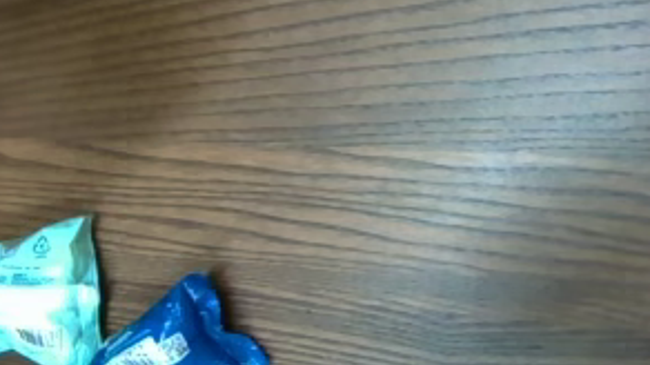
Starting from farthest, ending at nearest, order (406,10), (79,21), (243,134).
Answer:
1. (79,21)
2. (243,134)
3. (406,10)

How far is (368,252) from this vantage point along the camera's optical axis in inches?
13.22

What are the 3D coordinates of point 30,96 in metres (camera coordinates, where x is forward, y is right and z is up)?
(0.396, -0.161, 0.047)

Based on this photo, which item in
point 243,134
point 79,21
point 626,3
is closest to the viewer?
point 626,3

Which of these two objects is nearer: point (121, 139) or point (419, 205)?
point (419, 205)

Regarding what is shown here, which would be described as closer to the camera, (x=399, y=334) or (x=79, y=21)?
(x=399, y=334)

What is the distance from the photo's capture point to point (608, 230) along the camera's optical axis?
300 millimetres

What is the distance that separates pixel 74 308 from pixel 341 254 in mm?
140

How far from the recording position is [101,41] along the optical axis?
1.246 feet

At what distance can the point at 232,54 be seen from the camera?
35.5 cm

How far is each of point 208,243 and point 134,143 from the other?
0.216ft

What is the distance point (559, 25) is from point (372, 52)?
0.082 meters

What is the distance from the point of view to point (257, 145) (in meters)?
0.352

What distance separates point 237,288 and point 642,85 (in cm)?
20.7

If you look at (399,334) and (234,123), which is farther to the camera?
(234,123)

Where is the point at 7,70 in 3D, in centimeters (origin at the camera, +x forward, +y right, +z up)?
(40.1, -17.5, 6.2)

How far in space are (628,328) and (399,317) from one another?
0.323 ft

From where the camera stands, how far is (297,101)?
1.131ft

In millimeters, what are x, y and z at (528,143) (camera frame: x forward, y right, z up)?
(310, 88, 17)

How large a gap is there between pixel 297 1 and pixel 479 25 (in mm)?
87

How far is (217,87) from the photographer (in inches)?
14.11

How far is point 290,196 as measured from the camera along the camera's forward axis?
34.7 centimetres

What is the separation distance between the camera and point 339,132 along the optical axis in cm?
33.8
